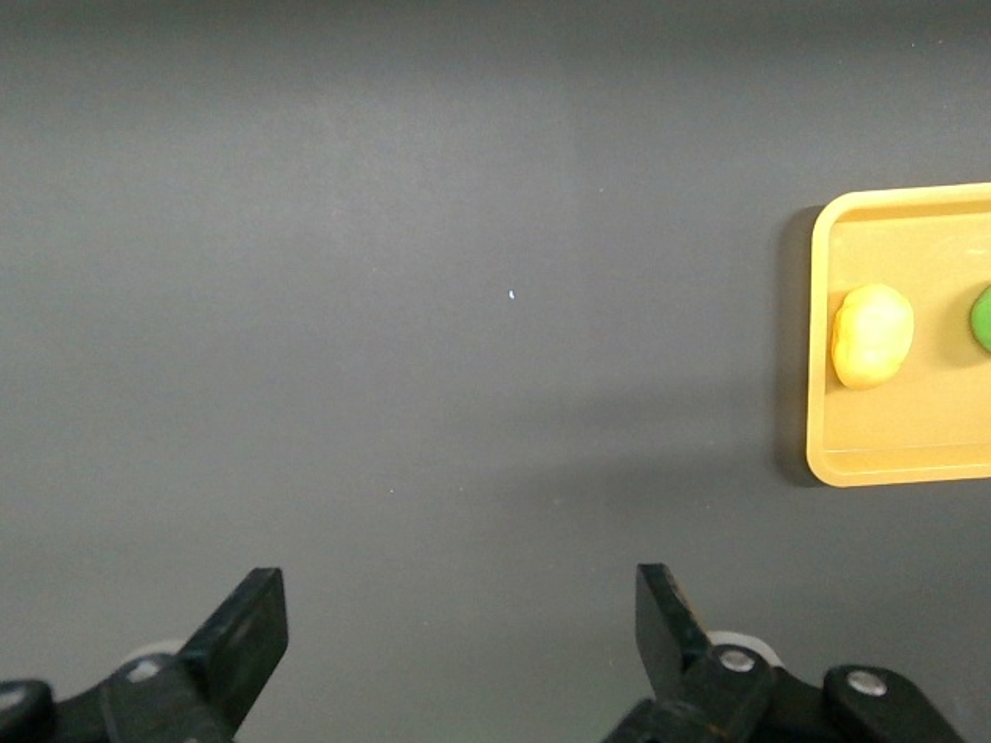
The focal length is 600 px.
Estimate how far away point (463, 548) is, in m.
0.579
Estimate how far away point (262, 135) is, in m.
0.516
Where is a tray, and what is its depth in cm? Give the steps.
Pixel: (920, 240)
Edge pixels: (898, 189), (898, 482)
Apparent span = 482 − 189 = 293 px
True span ≈ 25.9 cm
Distance from the camera = focal length × true span ÷ apparent span = 600 × 25.9 ÷ 293 = 53.0 cm
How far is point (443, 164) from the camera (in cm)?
52.0
